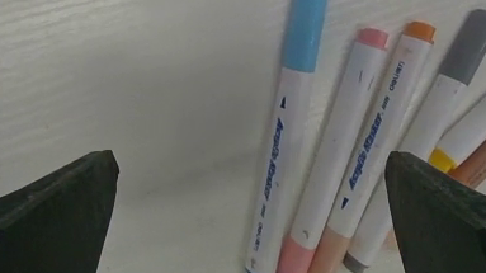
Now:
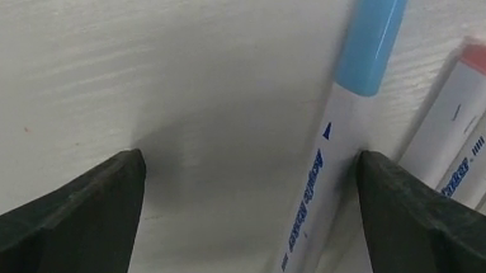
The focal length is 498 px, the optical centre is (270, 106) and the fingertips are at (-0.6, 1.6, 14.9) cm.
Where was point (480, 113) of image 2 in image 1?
[376, 75]
